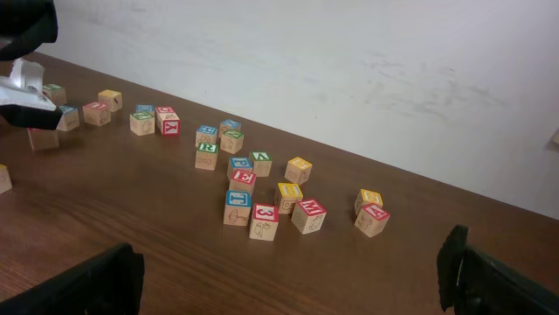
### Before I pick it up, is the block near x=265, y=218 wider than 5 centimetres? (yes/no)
no

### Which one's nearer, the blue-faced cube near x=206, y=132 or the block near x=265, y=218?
The closer one is the block.

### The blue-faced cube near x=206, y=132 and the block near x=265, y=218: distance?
22.0 centimetres or so.

